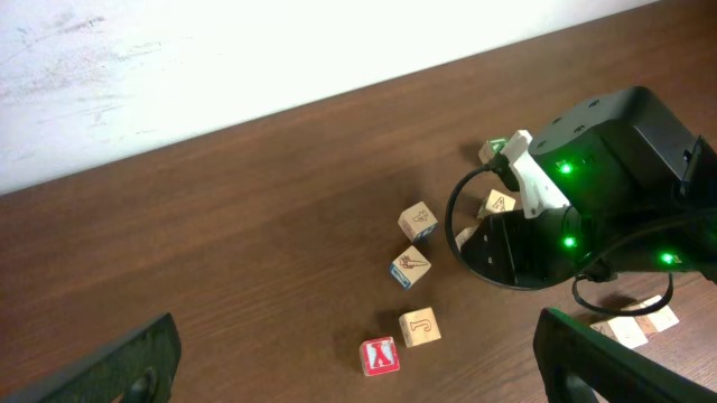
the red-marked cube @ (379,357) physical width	0.033 m
